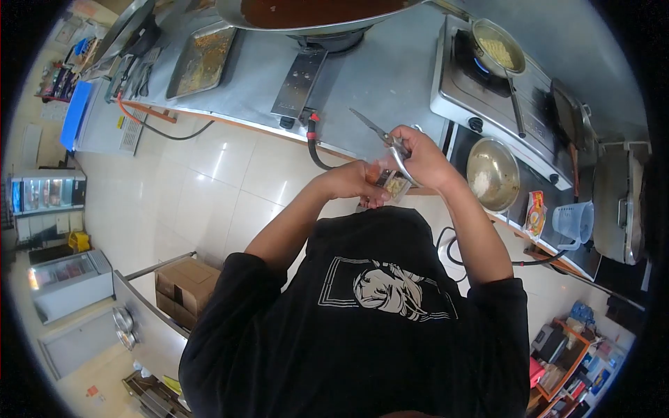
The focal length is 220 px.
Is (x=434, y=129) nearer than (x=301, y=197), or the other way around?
(x=301, y=197)

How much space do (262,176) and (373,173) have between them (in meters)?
1.183

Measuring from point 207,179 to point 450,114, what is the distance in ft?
5.391

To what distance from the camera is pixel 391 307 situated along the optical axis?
20.5cm

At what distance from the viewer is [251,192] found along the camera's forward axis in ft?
4.803

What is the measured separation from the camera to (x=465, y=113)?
0.468 meters

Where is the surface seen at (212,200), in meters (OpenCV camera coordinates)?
(-0.914, -0.052, 1.499)

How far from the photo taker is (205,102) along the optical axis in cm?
60.3

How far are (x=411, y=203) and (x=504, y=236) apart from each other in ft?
2.246

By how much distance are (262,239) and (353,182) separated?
195mm

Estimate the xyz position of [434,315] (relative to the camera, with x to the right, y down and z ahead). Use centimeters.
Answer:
(11.6, 12.0, 19.7)

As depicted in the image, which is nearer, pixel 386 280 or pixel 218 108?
pixel 386 280

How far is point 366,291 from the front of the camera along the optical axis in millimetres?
223

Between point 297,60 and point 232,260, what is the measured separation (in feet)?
1.794

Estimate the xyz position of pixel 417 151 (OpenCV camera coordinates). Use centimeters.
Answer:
(14.2, -9.1, 32.0)

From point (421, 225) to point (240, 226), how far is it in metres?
1.327

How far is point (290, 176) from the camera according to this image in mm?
1422

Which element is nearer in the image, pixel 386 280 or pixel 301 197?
pixel 386 280

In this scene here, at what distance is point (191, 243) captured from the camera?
1.542 m

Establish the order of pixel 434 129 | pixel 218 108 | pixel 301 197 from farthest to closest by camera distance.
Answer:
pixel 218 108, pixel 434 129, pixel 301 197

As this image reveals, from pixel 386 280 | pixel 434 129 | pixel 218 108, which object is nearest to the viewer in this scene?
pixel 386 280

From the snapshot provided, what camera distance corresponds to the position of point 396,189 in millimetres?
394

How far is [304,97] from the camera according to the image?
512mm
